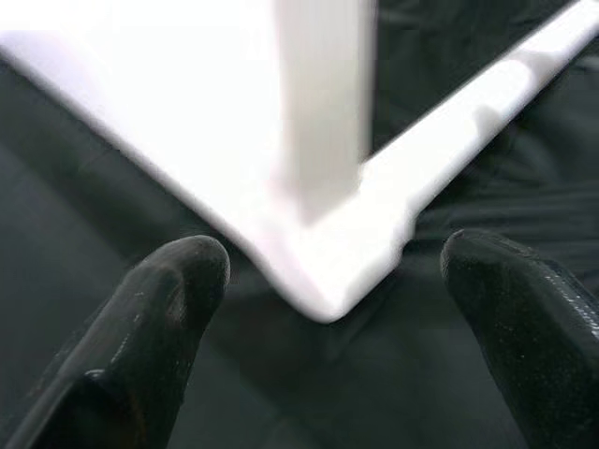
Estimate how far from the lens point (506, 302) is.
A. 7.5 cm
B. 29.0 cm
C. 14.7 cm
A.
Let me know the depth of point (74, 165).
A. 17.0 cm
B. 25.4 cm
B.
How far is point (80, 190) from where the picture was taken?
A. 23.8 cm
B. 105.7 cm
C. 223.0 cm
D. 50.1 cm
A.
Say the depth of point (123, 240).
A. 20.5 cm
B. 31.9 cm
A.
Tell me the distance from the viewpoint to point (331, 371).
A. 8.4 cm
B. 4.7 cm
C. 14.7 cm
C.
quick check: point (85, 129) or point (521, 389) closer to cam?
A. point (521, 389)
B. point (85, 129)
A.
